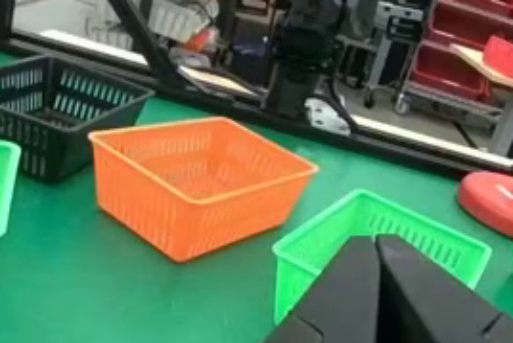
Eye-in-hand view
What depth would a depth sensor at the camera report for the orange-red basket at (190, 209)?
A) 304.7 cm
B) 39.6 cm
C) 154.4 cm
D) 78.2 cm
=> B
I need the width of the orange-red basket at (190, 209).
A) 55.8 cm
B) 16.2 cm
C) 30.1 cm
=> B
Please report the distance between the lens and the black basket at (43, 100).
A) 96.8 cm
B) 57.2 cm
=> B
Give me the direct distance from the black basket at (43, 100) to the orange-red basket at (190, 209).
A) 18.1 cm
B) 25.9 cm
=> B
